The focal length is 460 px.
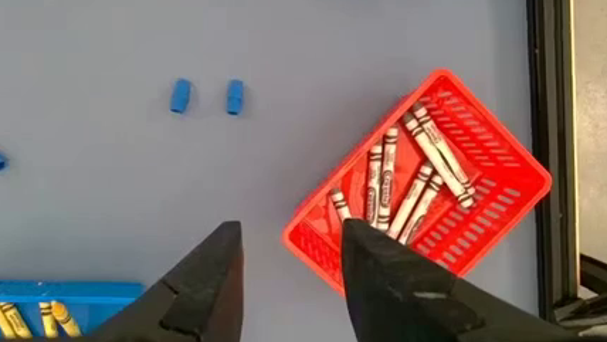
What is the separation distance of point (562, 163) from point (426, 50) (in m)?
0.133

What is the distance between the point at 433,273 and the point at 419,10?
310mm

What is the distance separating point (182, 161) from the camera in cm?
34.0

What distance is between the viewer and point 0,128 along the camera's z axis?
31.3 cm

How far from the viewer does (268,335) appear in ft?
1.219

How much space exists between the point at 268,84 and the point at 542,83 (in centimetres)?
20.3

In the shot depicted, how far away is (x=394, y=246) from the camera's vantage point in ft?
0.305

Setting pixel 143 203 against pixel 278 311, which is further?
pixel 278 311

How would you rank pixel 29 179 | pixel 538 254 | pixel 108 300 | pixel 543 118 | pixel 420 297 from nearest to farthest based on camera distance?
pixel 420 297 → pixel 108 300 → pixel 29 179 → pixel 543 118 → pixel 538 254

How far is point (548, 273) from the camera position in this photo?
1.293ft

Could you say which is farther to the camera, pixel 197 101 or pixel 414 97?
pixel 197 101

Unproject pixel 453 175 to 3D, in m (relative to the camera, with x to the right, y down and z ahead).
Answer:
(0.109, 0.003, 0.359)

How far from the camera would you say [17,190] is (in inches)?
12.66

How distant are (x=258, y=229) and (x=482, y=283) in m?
0.189

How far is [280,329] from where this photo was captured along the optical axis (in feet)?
1.222

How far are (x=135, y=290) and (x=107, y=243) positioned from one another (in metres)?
0.044

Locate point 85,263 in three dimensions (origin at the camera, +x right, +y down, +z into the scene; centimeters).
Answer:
(-16.7, 7.1, 33.8)

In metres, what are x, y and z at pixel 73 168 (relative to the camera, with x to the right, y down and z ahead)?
(-0.171, -0.002, 0.326)

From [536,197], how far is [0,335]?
40.3 cm

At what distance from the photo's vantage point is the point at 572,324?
0.383 meters

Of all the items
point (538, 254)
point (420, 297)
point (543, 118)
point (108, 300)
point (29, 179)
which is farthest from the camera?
point (538, 254)

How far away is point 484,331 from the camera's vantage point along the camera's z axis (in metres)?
0.063

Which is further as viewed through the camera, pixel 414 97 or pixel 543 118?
pixel 543 118
